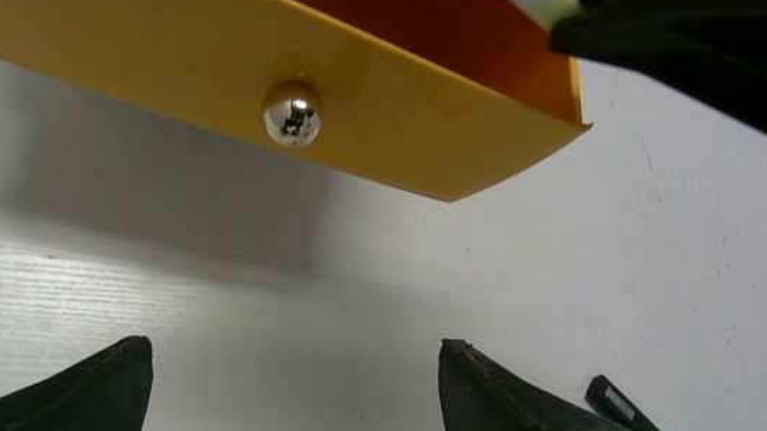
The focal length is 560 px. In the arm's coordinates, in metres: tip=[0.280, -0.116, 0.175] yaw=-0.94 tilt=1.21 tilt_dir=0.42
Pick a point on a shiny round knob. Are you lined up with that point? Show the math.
Shiny round knob: pixel (292, 103)
Spot straight below the gripper: (149, 394)
Gap right in the picture: about 0.008 m
Gap up in the picture: about 0.091 m
Picture right, in the arm's axes = (cos(yaw), sin(yaw)) = (cos(-0.94), sin(-0.94)) = (0.590, -0.808)
Picture up, in the arm's axes = (-sin(yaw), cos(yaw)) = (0.808, 0.590)
Move = gap right * picture right + gap up * picture up = 0.008 * (0.590, -0.808) + 0.091 * (0.808, 0.590) = (0.078, 0.047) m
Goal = tip + move = (0.280, -0.116) + (0.078, 0.047) = (0.358, -0.069) m
Distance to move = sqrt(0.078^2 + 0.047^2) = 0.091 m
Lined up (within 0.02 m)? 0.091 >= 0.02, so no
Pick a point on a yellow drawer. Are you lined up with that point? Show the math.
Yellow drawer: pixel (133, 20)
Spot straight below the gripper: (149, 394)
Gap right in the picture: about -0.047 m
Gap up in the picture: about 0.102 m
Picture right, in the arm's axes = (cos(yaw), sin(yaw)) = (cos(-0.94), sin(-0.94)) = (0.590, -0.808)
Picture up, in the arm's axes = (-sin(yaw), cos(yaw)) = (0.808, 0.590)
Move = gap right * picture right + gap up * picture up = -0.047 * (0.590, -0.808) + 0.102 * (0.808, 0.590) = (0.055, 0.098) m
Goal = tip + move = (0.280, -0.116) + (0.055, 0.098) = (0.335, -0.018) m
Distance to move = sqrt(0.055^2 + 0.098^2) = 0.112 m
Lined up (within 0.02 m)? 0.112 >= 0.02, so no
